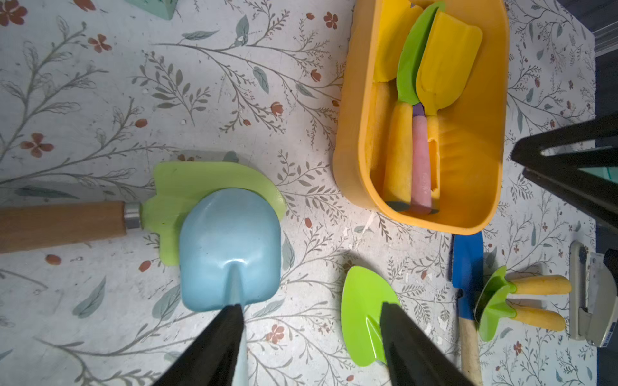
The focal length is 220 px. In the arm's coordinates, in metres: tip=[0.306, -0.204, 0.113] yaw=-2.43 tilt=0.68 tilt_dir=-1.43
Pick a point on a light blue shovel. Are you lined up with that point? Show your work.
Light blue shovel: at (230, 248)
Where the gripper would land if it went straight down: (266, 270)
Gap right in the picture ≈ -0.027 m
Gap up in the picture ≈ 0.017 m
Picture right, in the arm's axes = (cos(yaw), sin(yaw)) = (cos(-2.43), sin(-2.43)) = (-0.757, -0.653)
Picture up, in the arm's axes = (-sin(yaw), cos(yaw)) = (0.653, -0.757)
Move = gap right * picture right + gap up * picture up = -0.027 * (-0.757, -0.653) + 0.017 * (0.653, -0.757) = (0.032, 0.005) m
Goal = tip + move = (0.306, -0.204) + (0.032, 0.005) = (0.338, -0.199) m
Distance to move = sqrt(0.032^2 + 0.005^2) = 0.032 m
Lined up (within 0.02 m)? 0.032 >= 0.02, so no
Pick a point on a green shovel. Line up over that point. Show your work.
Green shovel: at (360, 314)
Where the gripper would land if it went straight down: (266, 270)
Gap right in the picture ≈ 0.097 m
Gap up in the picture ≈ -0.053 m
Picture right, in the arm's axes = (cos(yaw), sin(yaw)) = (cos(-2.43), sin(-2.43)) = (-0.757, -0.653)
Picture up, in the arm's axes = (-sin(yaw), cos(yaw)) = (0.653, -0.757)
Move = gap right * picture right + gap up * picture up = 0.097 * (-0.757, -0.653) + (-0.053) * (0.653, -0.757) = (-0.108, -0.023) m
Goal = tip + move = (0.306, -0.204) + (-0.108, -0.023) = (0.198, -0.227) m
Distance to move = sqrt((-0.108)^2 + (-0.023)^2) = 0.110 m
Lined up already (within 0.02 m)? 0.110 >= 0.02, so no
